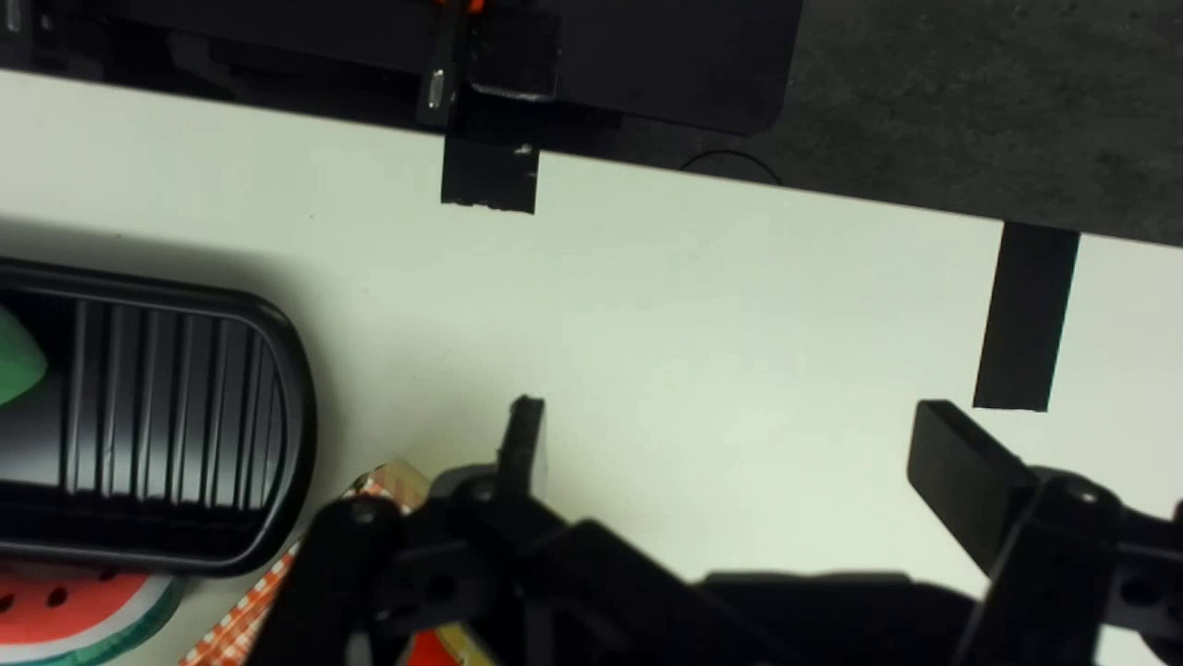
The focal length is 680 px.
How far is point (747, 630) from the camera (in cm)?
7.6
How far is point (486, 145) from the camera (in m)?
0.357
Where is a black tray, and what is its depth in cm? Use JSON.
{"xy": [189, 406], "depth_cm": 36.0}
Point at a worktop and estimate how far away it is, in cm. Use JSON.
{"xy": [702, 305], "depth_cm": 38.4}
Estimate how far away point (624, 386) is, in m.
0.386
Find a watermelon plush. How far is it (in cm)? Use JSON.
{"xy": [74, 606], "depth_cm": 33.6}
